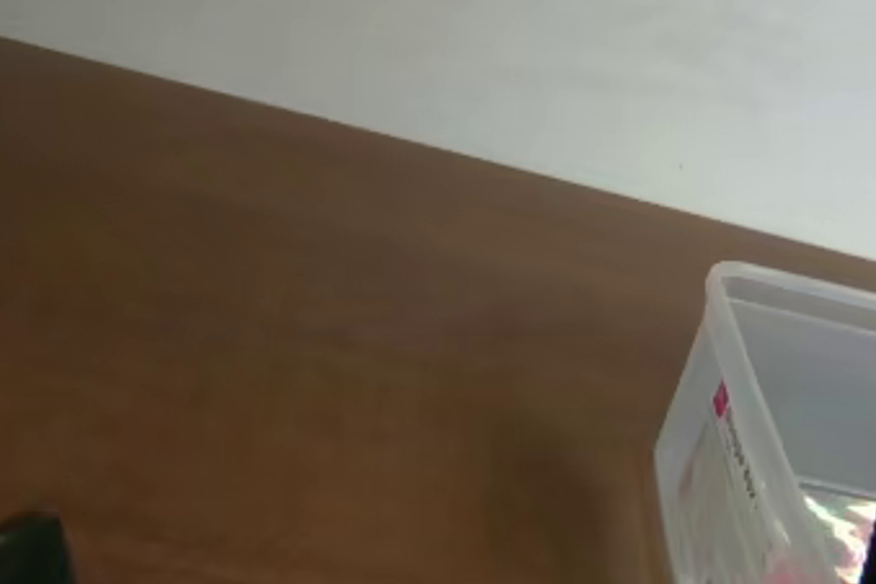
[INFO] gripper tip distance to the container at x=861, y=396 (centimetres): 32.6
